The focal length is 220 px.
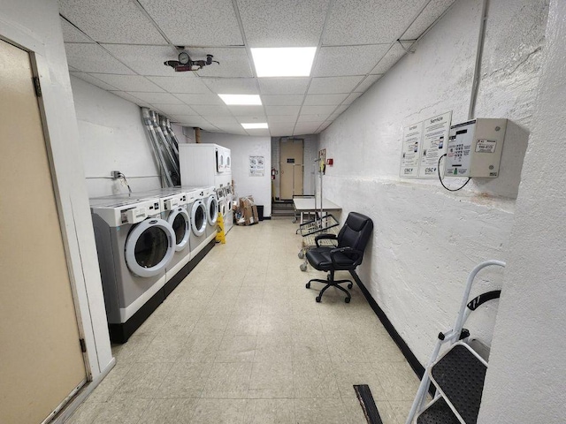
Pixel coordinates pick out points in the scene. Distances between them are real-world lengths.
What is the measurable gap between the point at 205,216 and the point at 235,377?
2.48 m

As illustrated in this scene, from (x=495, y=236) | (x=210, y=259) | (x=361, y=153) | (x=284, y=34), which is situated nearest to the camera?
(x=495, y=236)

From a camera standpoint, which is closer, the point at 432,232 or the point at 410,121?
the point at 432,232

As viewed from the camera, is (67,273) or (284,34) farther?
(284,34)

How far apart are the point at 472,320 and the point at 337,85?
2366 mm

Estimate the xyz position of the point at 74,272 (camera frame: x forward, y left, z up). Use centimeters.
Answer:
(132, 125, -36)

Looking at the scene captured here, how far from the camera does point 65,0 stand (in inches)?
48.8

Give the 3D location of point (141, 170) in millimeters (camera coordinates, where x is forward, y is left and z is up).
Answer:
(3457, 2216, 660)

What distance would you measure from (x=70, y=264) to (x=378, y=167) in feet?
8.51

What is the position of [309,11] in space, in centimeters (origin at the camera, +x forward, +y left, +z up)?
(132, -16, 120)

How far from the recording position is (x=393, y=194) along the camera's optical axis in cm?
193

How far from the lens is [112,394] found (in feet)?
4.63

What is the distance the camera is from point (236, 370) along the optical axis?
5.15ft

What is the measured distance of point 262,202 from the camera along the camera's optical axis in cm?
629

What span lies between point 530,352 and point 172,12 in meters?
2.18

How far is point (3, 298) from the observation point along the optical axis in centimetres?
99

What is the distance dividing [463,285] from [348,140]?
8.90 feet

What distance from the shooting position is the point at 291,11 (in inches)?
52.2

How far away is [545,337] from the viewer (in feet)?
1.75

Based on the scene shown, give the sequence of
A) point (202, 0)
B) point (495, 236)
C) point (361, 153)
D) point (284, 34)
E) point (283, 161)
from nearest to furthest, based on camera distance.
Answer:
1. point (495, 236)
2. point (202, 0)
3. point (284, 34)
4. point (361, 153)
5. point (283, 161)

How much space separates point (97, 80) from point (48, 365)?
2.67 metres

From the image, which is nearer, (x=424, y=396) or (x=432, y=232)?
(x=424, y=396)

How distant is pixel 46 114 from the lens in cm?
116
